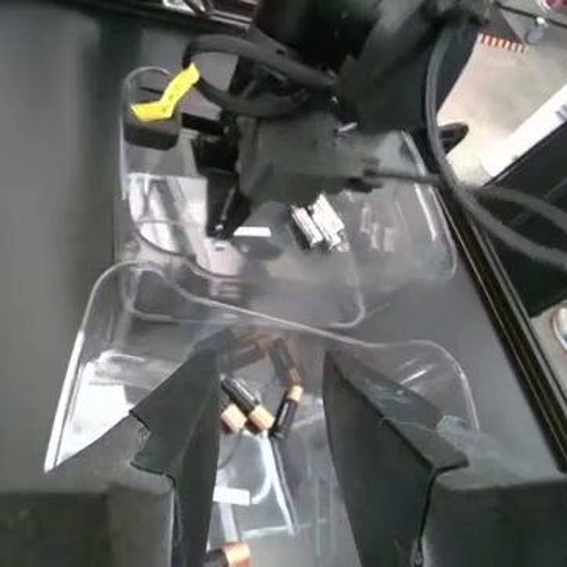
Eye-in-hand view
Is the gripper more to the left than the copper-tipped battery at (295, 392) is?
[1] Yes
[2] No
1

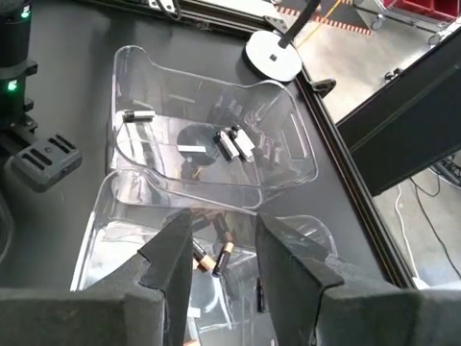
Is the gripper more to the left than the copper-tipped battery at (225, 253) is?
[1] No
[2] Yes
2

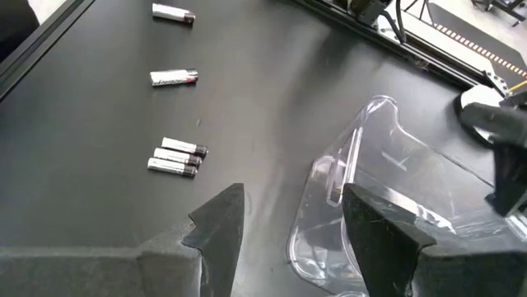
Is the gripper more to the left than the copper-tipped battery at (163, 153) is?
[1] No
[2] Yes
1

